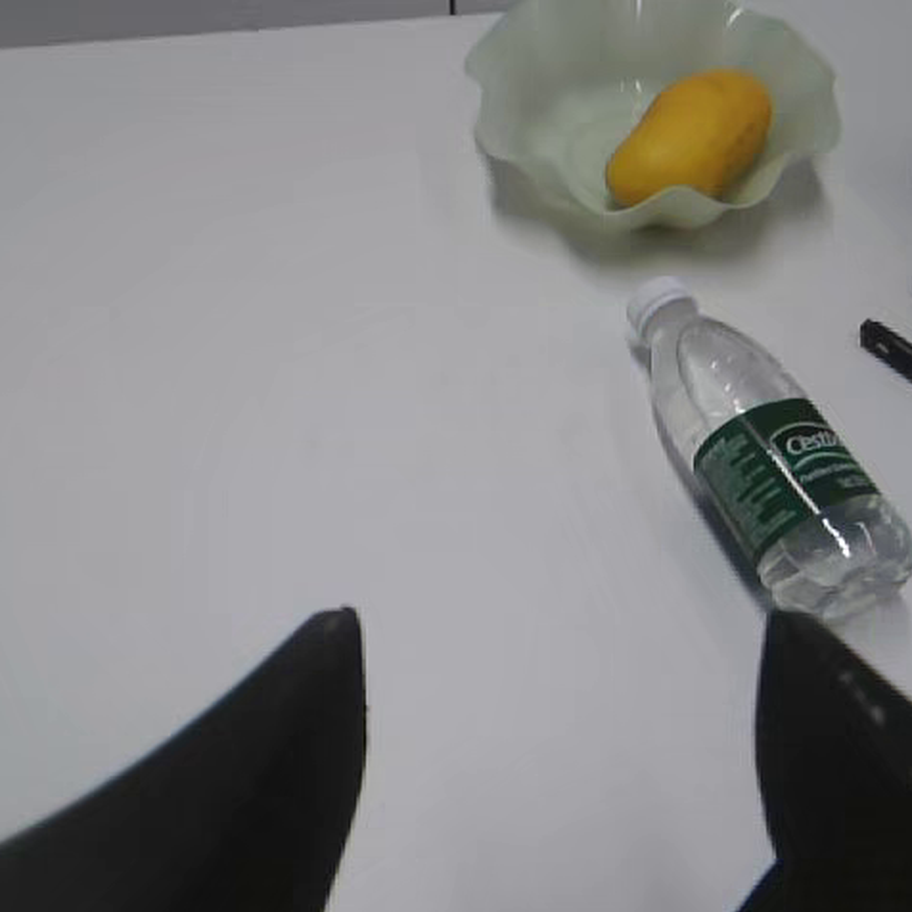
Cam view up-or-down from the gripper axis for the yellow mango = Up.
the pen at x=907, y=359 side relative to gripper (left/right) = Right.
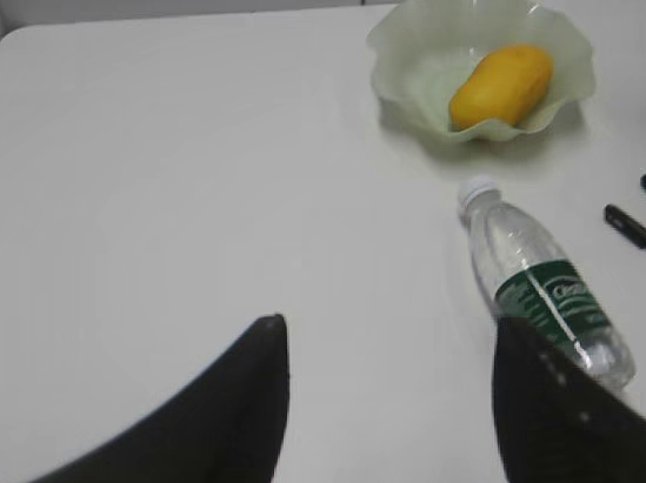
the bottle at x=524, y=270 side relative to gripper (left/right) = Right.
